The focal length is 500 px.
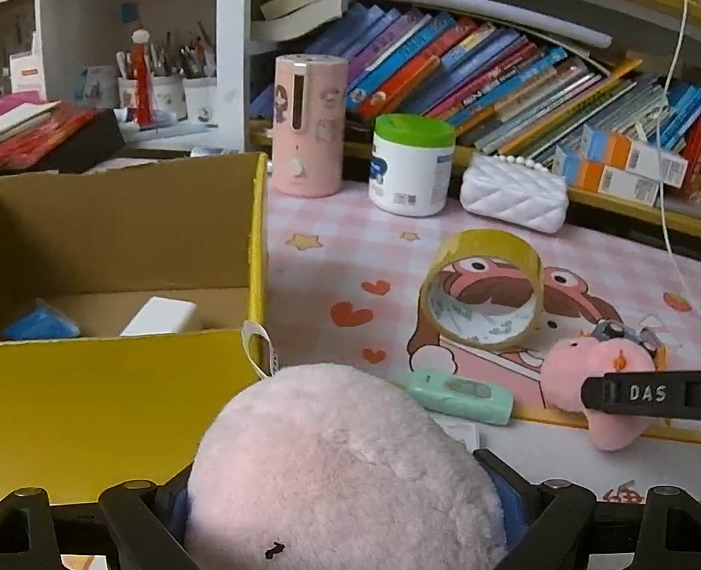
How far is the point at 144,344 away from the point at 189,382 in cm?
2.5

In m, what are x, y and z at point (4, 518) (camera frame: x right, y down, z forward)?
(-0.067, 0.042, 0.071)

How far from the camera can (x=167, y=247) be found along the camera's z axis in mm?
383

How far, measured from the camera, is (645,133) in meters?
0.599

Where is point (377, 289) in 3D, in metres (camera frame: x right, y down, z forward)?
(0.023, 0.003, 0.431)

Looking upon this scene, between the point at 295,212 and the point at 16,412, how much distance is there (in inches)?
15.68

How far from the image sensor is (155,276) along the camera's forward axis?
39.6 cm

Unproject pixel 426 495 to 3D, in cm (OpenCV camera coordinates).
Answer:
(1.6, 4.4, 9.8)

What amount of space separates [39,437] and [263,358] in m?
0.119

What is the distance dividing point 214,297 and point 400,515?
33.4 centimetres

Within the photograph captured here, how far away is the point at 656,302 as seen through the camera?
463 millimetres

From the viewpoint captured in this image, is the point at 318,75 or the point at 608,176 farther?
the point at 608,176

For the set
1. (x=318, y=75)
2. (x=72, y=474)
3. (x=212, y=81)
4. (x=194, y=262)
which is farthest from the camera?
(x=212, y=81)

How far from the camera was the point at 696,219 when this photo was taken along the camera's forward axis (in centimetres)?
58.9

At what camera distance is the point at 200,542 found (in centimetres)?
8.9

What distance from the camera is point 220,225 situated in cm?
38.0

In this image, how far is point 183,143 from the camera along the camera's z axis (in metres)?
0.761

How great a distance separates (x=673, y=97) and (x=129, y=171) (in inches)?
27.41

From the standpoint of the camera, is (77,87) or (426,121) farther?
(77,87)

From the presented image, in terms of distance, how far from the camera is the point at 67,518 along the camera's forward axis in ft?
0.259

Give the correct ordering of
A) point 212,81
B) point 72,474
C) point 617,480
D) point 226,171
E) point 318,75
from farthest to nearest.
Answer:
point 212,81 > point 318,75 > point 226,171 > point 617,480 > point 72,474

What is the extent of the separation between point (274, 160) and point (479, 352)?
0.348m

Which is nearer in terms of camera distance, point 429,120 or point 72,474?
point 72,474
